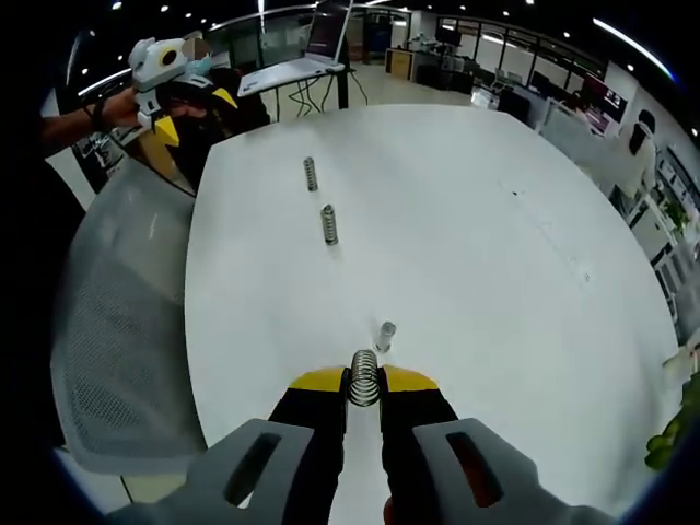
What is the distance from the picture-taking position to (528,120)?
8.592ft

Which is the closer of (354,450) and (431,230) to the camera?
(354,450)

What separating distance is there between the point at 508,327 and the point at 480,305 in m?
0.05

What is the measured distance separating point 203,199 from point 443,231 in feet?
1.37

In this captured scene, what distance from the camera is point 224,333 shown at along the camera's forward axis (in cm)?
22.3

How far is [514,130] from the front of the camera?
0.60m

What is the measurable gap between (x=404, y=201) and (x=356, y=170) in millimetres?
112

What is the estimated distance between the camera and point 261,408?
0.18 meters

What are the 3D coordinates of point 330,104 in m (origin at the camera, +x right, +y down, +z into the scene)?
(-0.375, -2.204, 2.553)

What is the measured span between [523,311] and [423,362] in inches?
5.99

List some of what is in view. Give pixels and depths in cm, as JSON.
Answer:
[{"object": "small spring", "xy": [363, 377], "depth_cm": 11.0}]

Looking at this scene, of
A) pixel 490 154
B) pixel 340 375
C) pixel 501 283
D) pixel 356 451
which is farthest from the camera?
pixel 490 154

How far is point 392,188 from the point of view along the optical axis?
0.35 metres

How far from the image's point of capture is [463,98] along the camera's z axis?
3.21m

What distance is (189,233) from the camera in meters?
0.33

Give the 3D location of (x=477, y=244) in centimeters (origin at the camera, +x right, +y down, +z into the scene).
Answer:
(16.5, -3.2, 29.2)

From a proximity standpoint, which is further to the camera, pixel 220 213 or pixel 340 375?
pixel 220 213

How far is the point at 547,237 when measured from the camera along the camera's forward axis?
1.006ft
